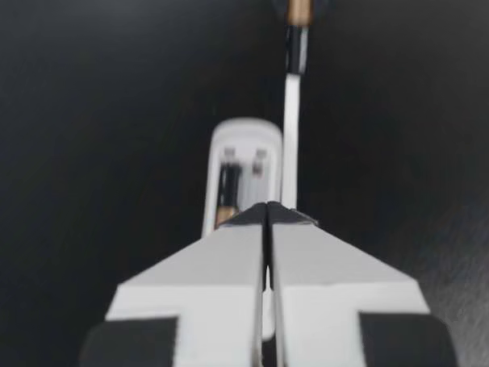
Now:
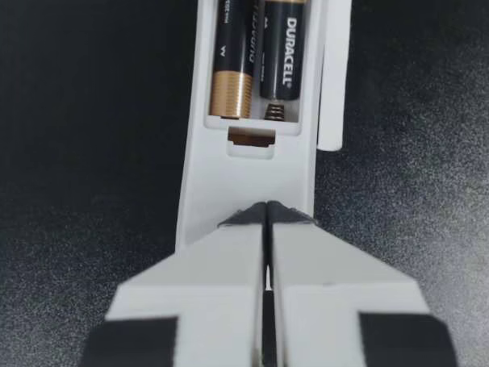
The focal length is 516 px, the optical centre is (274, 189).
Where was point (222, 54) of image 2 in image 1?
[221, 200]
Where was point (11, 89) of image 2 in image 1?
[100, 228]
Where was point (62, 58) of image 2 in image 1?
[130, 211]
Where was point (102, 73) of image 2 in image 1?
[153, 219]
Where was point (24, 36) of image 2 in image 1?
[110, 201]
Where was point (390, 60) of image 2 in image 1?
[316, 206]
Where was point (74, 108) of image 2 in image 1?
[136, 238]
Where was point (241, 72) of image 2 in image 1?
[231, 209]
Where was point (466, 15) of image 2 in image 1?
[356, 181]
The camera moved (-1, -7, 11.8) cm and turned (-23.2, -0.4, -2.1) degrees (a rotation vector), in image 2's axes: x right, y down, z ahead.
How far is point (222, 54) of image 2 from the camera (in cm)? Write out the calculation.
Same point in image 1: (221, 200)
Lens distortion: small
Corrected for the turn = (221, 200) rotated by (23.2, 0.4, 2.1) degrees = (224, -21)
Disparity in y = -21 - 54 = -75 px
Pixels from centre = -21 - 189 = -210 px
Depth = (focal length × move down - pixels from centre × move ahead) / disparity = (516 × (-7) - (-210) × 11.8) / (-75) = (-3612 - (-2478)) / (-75) = -1134 / (-75) = 15.1 cm
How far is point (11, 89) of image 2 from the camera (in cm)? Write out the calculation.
Same point in image 1: (100, 228)
Lens distortion: small
Corrected for the turn = (100, 228) rotated by (23.2, 0.4, 2.1) degrees = (97, 6)
Disparity in x = 97 - 11 = 86 px
Pixels from centre = 97 - 274 = -177 px
Depth = (focal length × move right - pixels from centre × move ahead) / disparity = (516 × (-1) - (-177) × 11.8) / 86 = (-516 - (-2088.6)) / 86 = 1572.6 / 86 = 18.3 cm
